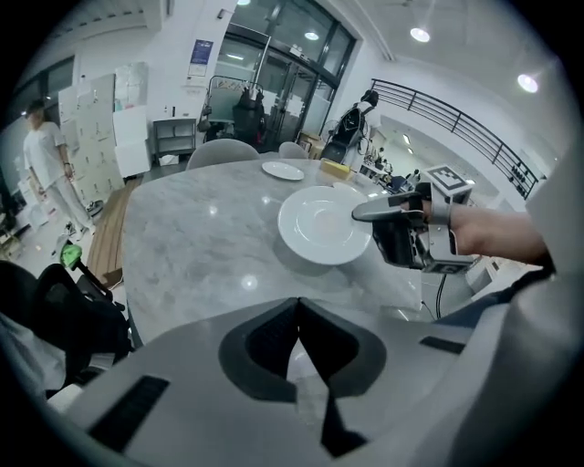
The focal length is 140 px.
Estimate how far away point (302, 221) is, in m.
0.219
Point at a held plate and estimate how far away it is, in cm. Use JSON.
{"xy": [324, 223], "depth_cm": 21.7}
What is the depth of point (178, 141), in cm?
174.1
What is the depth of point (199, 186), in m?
0.281
